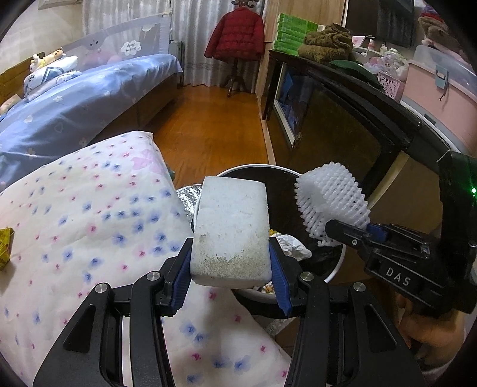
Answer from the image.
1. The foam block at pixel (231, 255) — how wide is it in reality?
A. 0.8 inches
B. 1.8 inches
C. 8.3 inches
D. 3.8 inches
B. 1.8 inches
